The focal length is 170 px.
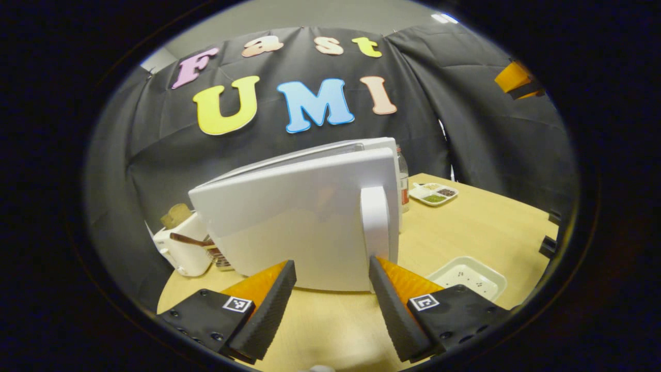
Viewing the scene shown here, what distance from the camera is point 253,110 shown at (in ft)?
2.091

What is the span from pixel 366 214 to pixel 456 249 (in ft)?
1.068

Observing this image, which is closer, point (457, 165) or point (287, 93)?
point (287, 93)

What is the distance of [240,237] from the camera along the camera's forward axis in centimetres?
23.6

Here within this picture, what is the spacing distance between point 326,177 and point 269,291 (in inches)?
4.86

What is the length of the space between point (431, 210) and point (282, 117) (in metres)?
0.764

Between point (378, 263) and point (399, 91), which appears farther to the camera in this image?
point (399, 91)

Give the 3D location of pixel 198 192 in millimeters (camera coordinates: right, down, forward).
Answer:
(-236, 7, 225)

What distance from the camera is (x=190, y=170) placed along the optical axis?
0.550 metres

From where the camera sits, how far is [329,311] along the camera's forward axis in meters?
0.221

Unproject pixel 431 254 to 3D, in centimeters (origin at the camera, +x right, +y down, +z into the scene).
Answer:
(22.9, 17.1, 29.6)

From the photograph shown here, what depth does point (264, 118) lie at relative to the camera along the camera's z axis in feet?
2.174

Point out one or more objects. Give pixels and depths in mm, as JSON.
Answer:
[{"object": "microwave door", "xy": [294, 216], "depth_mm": 187}]

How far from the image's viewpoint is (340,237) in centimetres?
18.6

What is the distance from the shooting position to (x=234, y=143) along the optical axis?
2.058 feet

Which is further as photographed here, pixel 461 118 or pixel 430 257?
pixel 461 118

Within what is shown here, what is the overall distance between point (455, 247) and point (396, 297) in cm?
34.1

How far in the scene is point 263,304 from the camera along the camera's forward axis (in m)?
0.070
